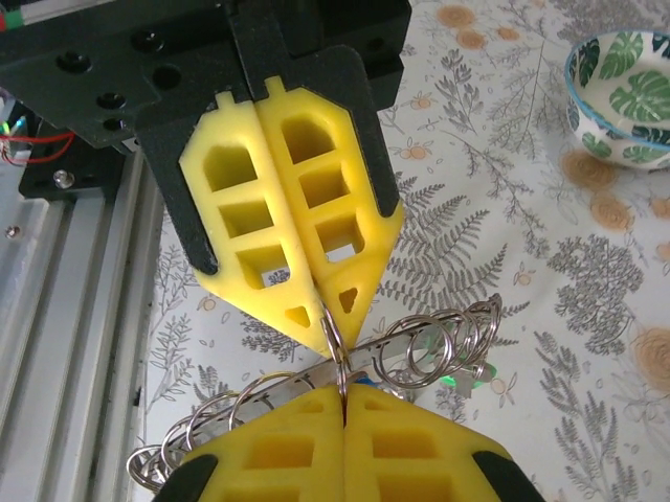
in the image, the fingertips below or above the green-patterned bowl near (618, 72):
below
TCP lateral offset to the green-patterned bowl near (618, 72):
right: 0.223 metres
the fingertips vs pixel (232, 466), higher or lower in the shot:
higher
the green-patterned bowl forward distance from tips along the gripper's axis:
0.279 metres
